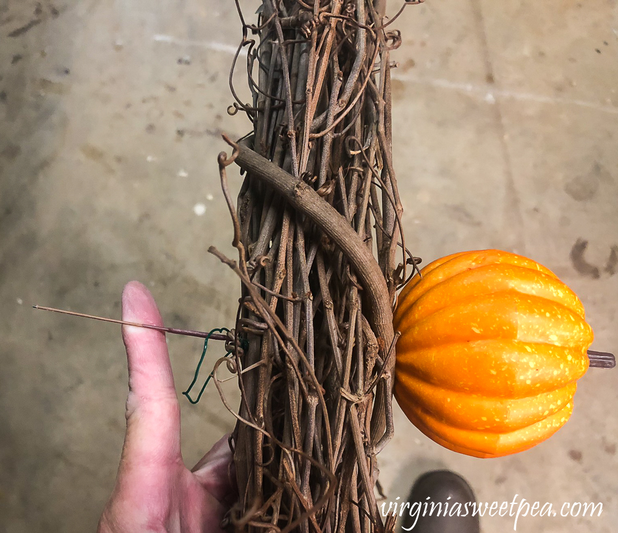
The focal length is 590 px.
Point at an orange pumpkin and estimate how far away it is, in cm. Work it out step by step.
Location: (488, 352)
Opposite edges: (488, 456), (490, 250)
Size in pixels = √((490 - 488)² + (456 - 250)²) = 206 px
Actual size ≈ 8.0 cm
Distance from the camera = focal length · actual size / size in pixels = 590 · 8.0 / 206 = 22.9 cm
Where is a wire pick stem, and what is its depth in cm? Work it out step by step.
Location: (141, 326)
Opposite edges: (34, 307), (227, 339)
Size in pixels = √((227 - 34)² + (339 - 307)²) = 196 px
Actual size ≈ 7.5 cm
Distance from the camera = focal length · actual size / size in pixels = 590 · 7.5 / 196 = 22.6 cm
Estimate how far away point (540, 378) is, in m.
0.223
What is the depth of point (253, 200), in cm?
21.3
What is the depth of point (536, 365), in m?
0.222
